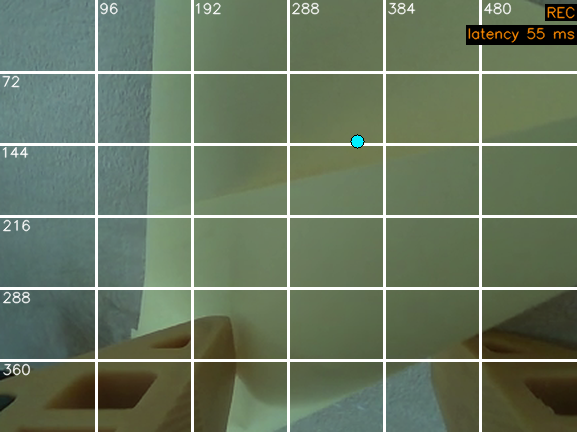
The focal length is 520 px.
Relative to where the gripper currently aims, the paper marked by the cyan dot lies 0.2 cm right and 4.0 cm up.
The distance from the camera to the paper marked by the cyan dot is 7.4 cm.
